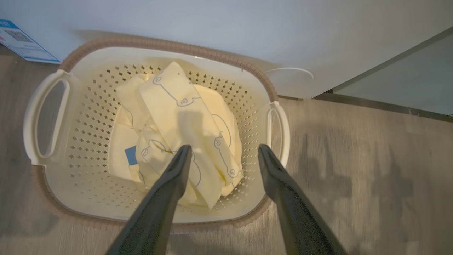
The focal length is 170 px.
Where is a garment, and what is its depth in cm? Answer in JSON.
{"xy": [179, 114], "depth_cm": 24.7}
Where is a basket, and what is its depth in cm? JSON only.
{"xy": [85, 188], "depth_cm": 23.0}
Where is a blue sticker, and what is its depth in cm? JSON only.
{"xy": [129, 151], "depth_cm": 31.6}
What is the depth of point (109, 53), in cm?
23.5
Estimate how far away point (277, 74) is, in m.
0.304
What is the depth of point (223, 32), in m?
0.215
